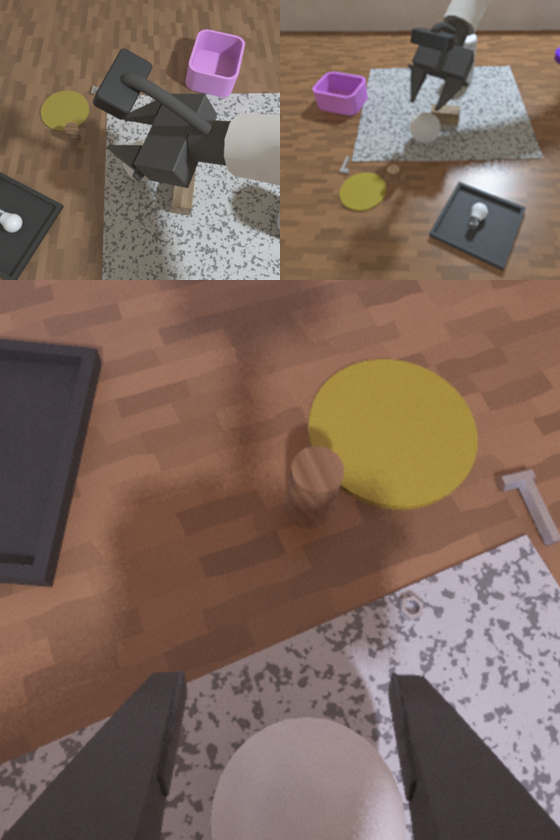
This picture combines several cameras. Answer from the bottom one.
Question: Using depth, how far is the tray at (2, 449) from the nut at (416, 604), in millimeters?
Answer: 213

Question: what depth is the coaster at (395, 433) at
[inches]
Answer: 11.0

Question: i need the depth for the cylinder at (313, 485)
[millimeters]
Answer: 226

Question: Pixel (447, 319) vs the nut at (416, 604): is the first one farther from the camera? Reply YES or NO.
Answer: YES.

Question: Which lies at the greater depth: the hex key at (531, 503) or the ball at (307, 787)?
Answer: hex key

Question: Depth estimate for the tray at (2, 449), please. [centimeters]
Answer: 26.2

